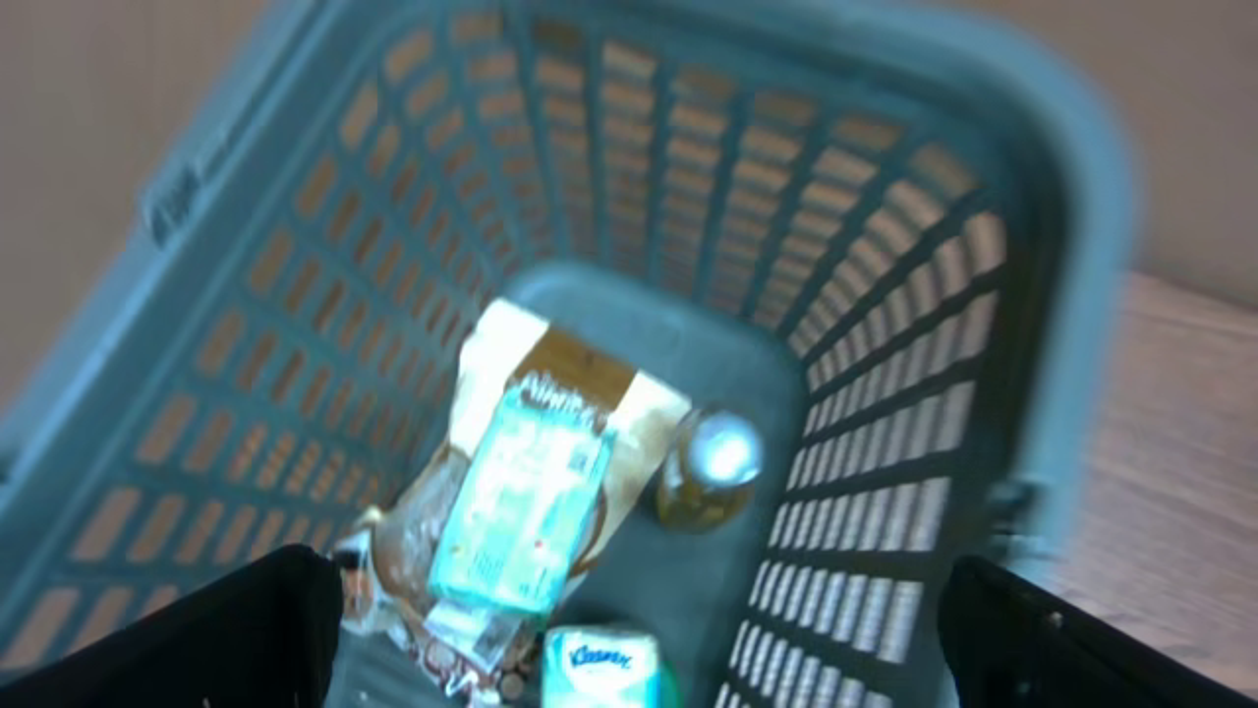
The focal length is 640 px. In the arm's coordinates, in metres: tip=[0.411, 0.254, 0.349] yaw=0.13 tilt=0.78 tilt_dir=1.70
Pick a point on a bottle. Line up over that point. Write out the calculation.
Bottle: at (714, 461)
Spot straight below the gripper: (628, 573)
Gap right in the image ~ 0.035 m
Gap up in the image ~ 0.046 m
Image right, in the arm's axes = (cos(yaw), sin(yaw)) = (cos(0.13), sin(0.13)) = (0.992, 0.130)
Image up, in the arm's axes = (-sin(yaw), cos(yaw)) = (-0.130, 0.992)
Move = gap right * image right + gap up * image up = 0.035 * (0.992, 0.130) + 0.046 * (-0.130, 0.992) = (0.029, 0.050) m
New position = tip + move = (0.411, 0.254) + (0.029, 0.050) = (0.440, 0.304) m
Distance to move = sqrt(0.029**2 + 0.050**2) = 0.058 m
Already lined up (within 0.02 m)? 0.058 >= 0.02, so no
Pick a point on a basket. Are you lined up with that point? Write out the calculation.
Basket: at (797, 193)
Spot straight below the gripper: (628, 573)
Gap right in the image ~ 0.079 m
Gap up in the image ~ 0.174 m
Image right, in the arm's axes = (cos(yaw), sin(yaw)) = (cos(0.13), sin(0.13)) = (0.992, 0.130)
Image up, in the arm's axes = (-sin(yaw), cos(yaw)) = (-0.130, 0.992)
Move = gap right * image right + gap up * image up = 0.079 * (0.992, 0.130) + 0.174 * (-0.130, 0.992) = (0.056, 0.183) m
New position = tip + move = (0.411, 0.254) + (0.056, 0.183) = (0.467, 0.437) m
Distance to move = sqrt(0.056**2 + 0.183**2) = 0.191 m
Lined up (within 0.02 m)? 0.191 >= 0.02, so no
